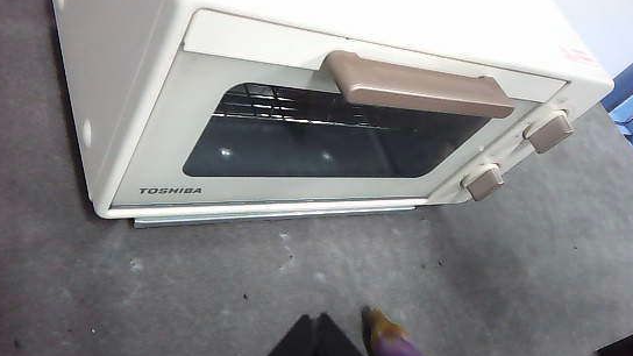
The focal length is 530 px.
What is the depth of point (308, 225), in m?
0.46
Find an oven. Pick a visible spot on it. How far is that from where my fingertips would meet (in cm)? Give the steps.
Where the fingertips would meet: pixel (320, 329), depth: about 12.3 cm
Oven: pixel (319, 75), depth: about 28.5 cm
Forward = object depth - fingertip depth = 28.5 - 12.3 = 16.2 cm
Right of the fingertips: about 0.1 cm
Down from the fingertips: about -9.8 cm
Straight-line distance = sqrt(forward^2 + right^2 + down^2) = sqrt(16.2^2 + 0.1^2 + (-9.8)^2) = 18.9 cm
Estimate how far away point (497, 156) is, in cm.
47.2
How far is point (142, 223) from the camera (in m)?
0.37
